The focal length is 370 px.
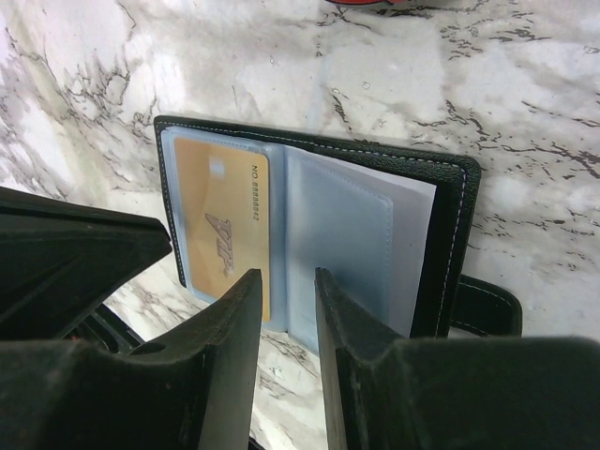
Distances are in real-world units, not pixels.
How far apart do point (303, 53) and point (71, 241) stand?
11.3 cm

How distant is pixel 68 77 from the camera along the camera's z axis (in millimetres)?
235

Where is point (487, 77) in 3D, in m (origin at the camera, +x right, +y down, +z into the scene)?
(0.052, -0.042, 0.102)

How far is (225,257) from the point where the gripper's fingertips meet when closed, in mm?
47

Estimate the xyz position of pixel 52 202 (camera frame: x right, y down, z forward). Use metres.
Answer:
(-0.100, -0.010, 0.146)

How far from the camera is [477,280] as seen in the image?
12.4 cm

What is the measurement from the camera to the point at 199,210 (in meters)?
0.182

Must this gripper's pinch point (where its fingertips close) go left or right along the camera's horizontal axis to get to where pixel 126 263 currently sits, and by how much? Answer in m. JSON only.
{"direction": "left", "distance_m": 0.072}

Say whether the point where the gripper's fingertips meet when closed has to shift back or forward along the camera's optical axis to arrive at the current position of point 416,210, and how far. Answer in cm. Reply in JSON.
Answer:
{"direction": "back", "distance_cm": 3.0}

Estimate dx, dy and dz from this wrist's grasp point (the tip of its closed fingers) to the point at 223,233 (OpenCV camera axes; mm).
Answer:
(-32, -16, 28)

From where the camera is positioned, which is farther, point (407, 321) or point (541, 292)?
point (407, 321)

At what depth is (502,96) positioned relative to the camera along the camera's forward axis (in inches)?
3.99

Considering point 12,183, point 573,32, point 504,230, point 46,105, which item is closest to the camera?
point 573,32

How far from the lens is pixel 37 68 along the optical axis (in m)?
0.255

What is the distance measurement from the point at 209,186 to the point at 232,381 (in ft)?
0.348

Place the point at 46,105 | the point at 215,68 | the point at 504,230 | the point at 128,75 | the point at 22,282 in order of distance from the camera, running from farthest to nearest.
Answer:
the point at 46,105, the point at 128,75, the point at 215,68, the point at 22,282, the point at 504,230

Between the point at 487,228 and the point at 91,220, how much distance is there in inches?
5.90

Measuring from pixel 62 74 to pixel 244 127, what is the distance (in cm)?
16.5

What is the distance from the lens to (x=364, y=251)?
0.134 m

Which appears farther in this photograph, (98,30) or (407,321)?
(98,30)

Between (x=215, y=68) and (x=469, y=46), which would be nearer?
(x=469, y=46)

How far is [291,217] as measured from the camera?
0.153 m

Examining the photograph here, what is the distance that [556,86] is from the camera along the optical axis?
0.094 metres

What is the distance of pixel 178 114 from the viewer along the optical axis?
0.184 metres

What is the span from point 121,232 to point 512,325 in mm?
152

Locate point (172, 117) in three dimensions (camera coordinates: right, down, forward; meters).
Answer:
(-0.066, -0.055, 0.186)

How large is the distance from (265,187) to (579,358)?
127mm
